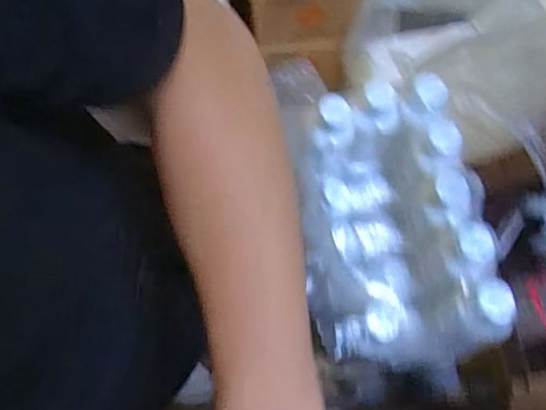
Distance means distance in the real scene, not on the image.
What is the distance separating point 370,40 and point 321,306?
824 mm

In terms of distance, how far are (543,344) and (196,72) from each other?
68.9cm

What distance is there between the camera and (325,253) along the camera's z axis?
1.727 ft

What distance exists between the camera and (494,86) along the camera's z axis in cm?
68.0

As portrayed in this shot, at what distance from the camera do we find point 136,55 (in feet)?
0.76

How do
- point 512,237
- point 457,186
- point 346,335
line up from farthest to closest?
point 512,237, point 457,186, point 346,335

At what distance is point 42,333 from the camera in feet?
1.08

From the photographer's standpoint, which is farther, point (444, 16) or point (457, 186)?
point (444, 16)

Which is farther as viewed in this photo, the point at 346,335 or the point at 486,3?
the point at 486,3

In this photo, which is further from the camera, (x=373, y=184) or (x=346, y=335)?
(x=373, y=184)

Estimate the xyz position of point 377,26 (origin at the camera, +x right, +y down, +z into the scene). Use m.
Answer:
(0.240, -0.412, 1.126)

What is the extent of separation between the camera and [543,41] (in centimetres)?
62.0

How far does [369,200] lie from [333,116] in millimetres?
177

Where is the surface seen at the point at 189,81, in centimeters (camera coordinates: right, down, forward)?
(-4.1, -6.0, 23.9)

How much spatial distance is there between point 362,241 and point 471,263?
0.613ft

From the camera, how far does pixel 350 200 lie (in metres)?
0.75

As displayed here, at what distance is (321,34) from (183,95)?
3.372 feet

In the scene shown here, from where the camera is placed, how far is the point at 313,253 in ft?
1.73

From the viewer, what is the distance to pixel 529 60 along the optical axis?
64.2 centimetres

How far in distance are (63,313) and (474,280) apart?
0.44 m

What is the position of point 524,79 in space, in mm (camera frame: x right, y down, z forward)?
(336, -168, 654)

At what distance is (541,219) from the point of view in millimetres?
747

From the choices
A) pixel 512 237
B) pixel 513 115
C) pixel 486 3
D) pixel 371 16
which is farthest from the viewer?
pixel 371 16
